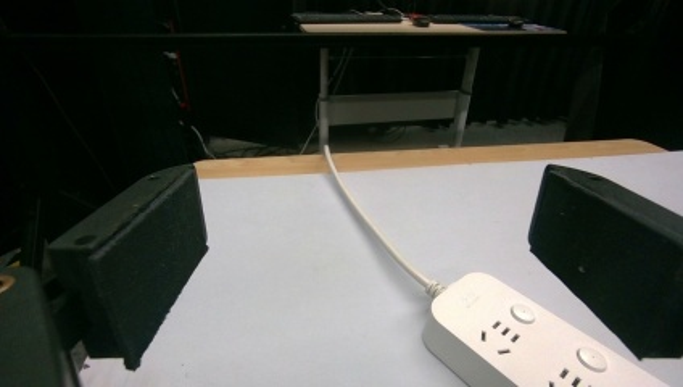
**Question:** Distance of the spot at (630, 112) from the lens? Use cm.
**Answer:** The spot at (630, 112) sits about 129.8 centimetres away.

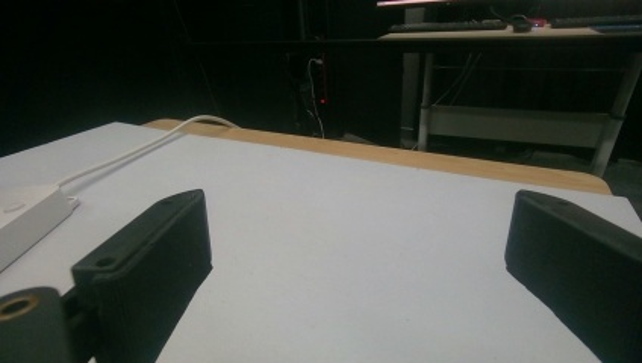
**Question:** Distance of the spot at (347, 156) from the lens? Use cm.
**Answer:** The spot at (347, 156) sits about 46.9 centimetres away.

